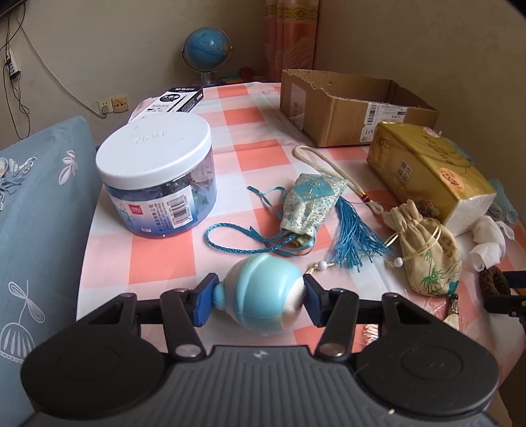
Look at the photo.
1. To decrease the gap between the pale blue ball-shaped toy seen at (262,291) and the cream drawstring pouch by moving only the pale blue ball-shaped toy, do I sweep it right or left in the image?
right
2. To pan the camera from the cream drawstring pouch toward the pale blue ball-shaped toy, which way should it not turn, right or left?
right
